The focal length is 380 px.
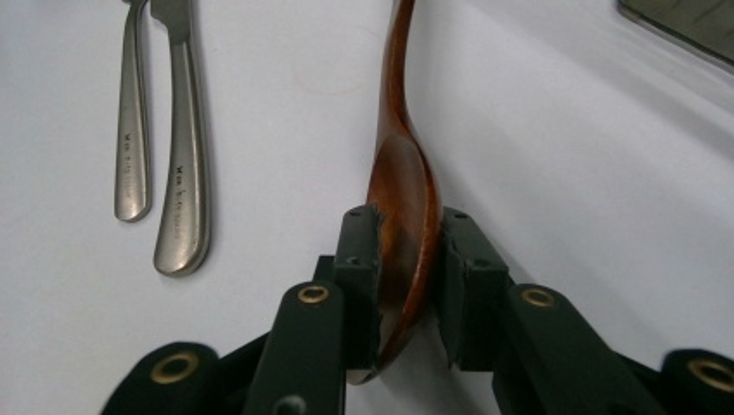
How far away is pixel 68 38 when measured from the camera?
0.193 meters

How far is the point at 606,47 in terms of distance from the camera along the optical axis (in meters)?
0.136

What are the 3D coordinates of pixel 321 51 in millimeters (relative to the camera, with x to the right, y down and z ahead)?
(-19, -67, 159)

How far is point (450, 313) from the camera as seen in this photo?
0.073 meters

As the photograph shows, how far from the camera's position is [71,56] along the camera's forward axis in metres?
0.186

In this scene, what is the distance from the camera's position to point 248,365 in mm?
60

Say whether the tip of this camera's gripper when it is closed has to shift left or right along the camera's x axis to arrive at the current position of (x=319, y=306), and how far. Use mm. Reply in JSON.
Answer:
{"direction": "left", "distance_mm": 17}

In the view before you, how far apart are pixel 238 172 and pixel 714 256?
0.148 meters

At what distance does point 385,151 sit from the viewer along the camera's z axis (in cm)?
9.9

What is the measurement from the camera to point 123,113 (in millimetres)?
158

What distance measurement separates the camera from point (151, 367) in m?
0.053

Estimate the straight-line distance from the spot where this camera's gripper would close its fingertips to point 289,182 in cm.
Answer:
4.4

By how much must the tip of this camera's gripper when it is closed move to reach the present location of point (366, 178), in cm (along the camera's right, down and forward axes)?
(-0.9, -1.6, 1.6)

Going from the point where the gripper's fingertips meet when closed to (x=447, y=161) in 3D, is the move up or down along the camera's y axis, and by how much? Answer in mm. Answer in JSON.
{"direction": "up", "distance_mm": 22}

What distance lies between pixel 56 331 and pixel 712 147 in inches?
8.43

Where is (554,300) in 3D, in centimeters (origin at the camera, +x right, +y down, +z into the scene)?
(3.2, 1.6, 6.5)

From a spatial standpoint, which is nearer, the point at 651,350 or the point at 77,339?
the point at 651,350

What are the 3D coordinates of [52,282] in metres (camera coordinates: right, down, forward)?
(-0.110, 0.026, 0.130)

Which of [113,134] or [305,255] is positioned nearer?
[305,255]

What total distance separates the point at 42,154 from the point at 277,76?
10.6cm

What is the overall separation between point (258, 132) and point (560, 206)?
10.9 cm

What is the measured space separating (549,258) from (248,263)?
3.60 inches

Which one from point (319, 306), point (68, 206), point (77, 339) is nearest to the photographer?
point (319, 306)

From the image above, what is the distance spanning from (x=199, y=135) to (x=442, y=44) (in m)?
0.102

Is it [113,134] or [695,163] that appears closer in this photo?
[695,163]

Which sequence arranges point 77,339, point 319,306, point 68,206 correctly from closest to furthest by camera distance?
1. point 319,306
2. point 77,339
3. point 68,206

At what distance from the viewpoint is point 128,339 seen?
11.6 centimetres
